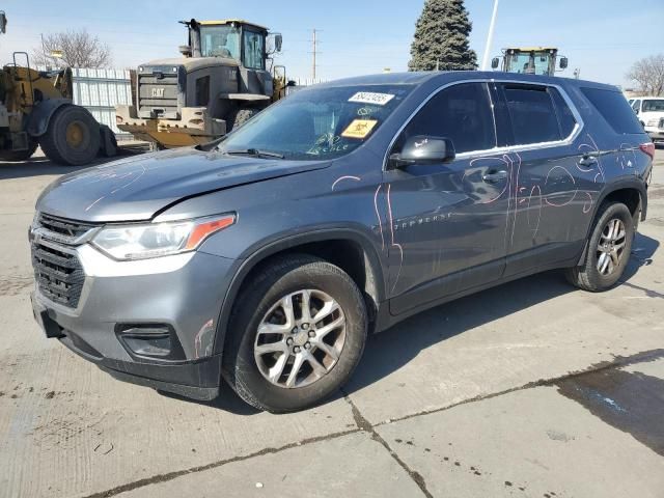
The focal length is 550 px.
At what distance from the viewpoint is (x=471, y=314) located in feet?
14.6

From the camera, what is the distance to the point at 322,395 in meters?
3.06

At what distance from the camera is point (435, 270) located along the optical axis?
3.46 metres

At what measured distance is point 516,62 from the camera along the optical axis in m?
23.0

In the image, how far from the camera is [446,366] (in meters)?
3.58

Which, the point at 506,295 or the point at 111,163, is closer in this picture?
the point at 111,163

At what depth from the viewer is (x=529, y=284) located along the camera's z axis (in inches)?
208

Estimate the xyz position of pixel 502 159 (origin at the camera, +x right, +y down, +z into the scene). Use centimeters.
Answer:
(119, -62, 379)

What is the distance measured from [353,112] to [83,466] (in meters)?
2.48

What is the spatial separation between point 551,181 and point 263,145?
2.17m

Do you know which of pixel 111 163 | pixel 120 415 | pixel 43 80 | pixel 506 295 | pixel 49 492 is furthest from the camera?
pixel 43 80

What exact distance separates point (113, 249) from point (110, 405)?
1061 mm

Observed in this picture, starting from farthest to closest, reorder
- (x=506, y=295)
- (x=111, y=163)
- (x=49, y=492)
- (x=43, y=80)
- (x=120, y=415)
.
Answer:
(x=43, y=80) > (x=506, y=295) > (x=111, y=163) > (x=120, y=415) > (x=49, y=492)

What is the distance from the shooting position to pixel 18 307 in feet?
14.5

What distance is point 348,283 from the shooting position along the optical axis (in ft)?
9.86

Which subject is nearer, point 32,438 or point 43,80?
point 32,438

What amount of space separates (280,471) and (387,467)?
0.50 m

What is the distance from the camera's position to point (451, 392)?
3.26m

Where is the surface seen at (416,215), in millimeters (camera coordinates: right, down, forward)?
(503, -201, 3254)

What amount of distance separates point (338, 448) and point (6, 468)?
1.56 meters

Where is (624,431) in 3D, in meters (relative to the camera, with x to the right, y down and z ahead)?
(1.56, 0.98, 2.93)

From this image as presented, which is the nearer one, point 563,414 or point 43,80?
point 563,414

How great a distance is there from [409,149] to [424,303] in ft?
3.35
